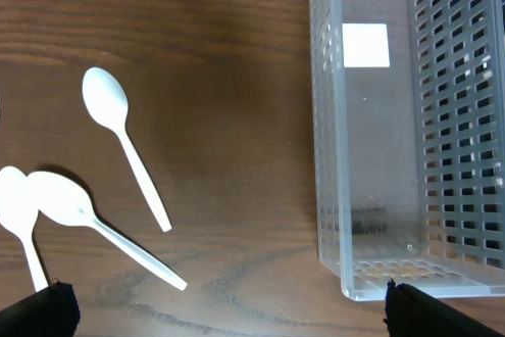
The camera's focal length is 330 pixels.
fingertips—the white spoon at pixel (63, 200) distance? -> 250 millimetres.
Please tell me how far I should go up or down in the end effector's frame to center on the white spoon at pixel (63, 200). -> 72 millimetres down.
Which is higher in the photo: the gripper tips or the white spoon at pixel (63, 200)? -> The white spoon at pixel (63, 200).
